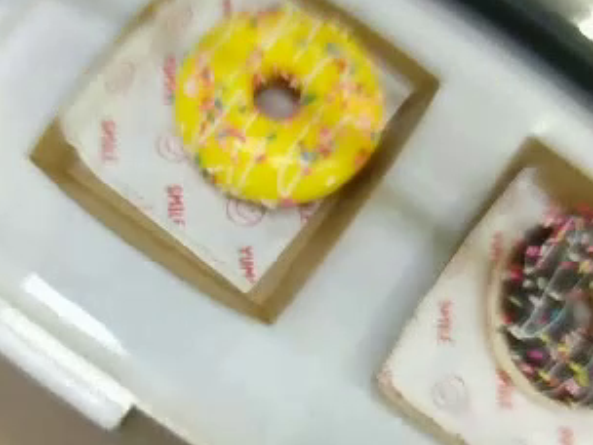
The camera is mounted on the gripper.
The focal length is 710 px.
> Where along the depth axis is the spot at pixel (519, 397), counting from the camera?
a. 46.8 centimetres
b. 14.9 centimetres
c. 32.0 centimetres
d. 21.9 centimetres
c
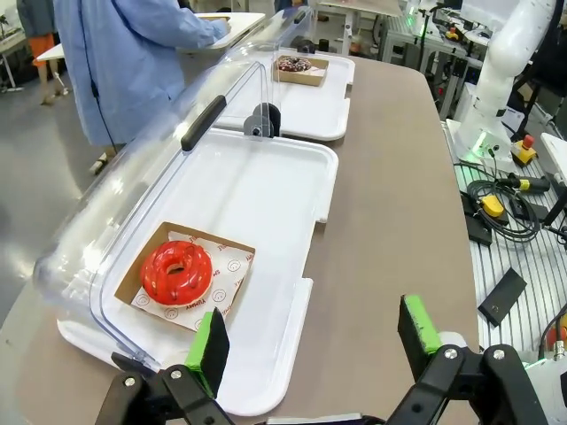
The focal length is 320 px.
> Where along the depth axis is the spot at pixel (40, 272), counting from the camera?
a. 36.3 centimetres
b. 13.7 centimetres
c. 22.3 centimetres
c
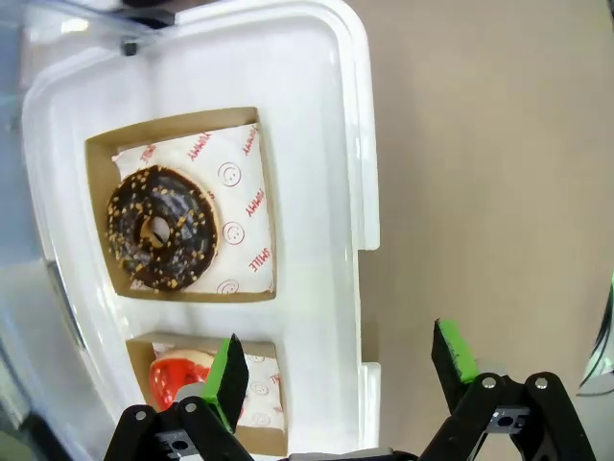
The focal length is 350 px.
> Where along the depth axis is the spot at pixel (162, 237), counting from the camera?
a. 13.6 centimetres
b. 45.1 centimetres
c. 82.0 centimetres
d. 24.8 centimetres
d
